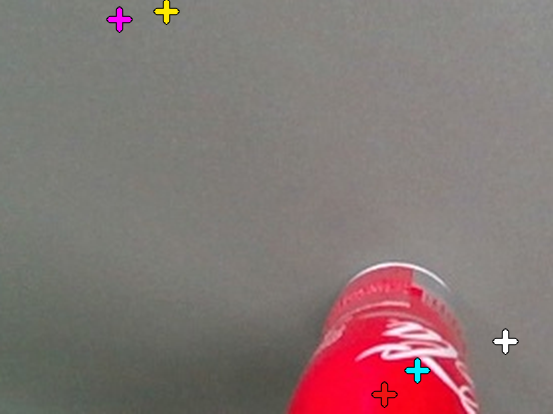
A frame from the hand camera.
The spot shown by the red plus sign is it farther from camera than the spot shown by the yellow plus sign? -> no
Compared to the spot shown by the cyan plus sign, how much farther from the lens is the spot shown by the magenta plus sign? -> approx. 0.137 metres
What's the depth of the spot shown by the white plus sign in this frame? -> approx. 0.300 metres
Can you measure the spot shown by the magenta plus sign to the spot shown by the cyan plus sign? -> approx. 0.196 metres
